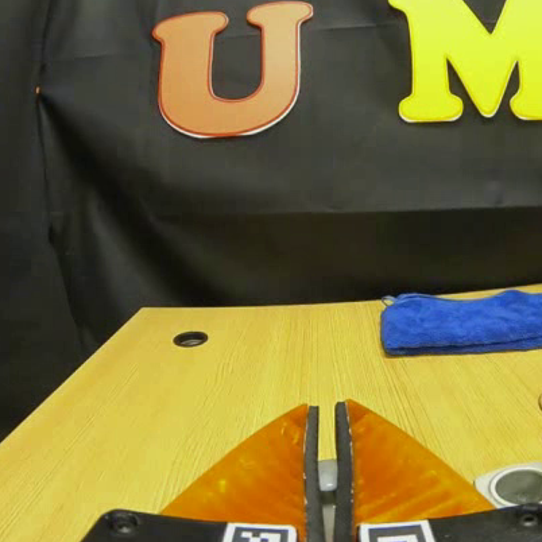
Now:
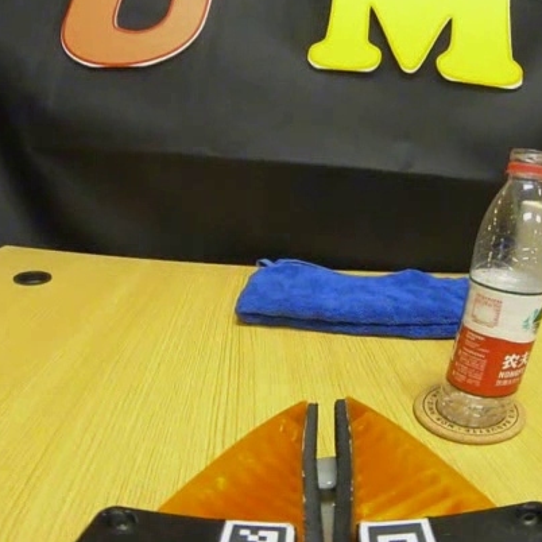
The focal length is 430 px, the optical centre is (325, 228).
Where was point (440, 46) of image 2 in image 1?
[511, 88]
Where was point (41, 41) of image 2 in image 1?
[139, 114]
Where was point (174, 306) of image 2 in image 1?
[331, 348]
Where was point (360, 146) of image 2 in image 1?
[457, 189]
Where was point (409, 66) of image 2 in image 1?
[487, 111]
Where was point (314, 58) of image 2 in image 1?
[405, 113]
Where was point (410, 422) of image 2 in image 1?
[541, 418]
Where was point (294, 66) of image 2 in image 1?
[388, 122]
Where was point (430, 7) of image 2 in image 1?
[498, 52]
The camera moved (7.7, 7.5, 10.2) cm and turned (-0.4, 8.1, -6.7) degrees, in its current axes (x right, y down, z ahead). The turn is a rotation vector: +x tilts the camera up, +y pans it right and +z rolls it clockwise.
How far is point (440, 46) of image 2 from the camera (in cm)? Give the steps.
Same point in image 1: (511, 88)
Lens distortion: too large to triangulate
Depth by eye ≈ 58.9 cm
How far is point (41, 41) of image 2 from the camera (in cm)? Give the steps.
Same point in image 1: (139, 114)
Lens distortion: too large to triangulate
Depth by eye ≈ 55.2 cm
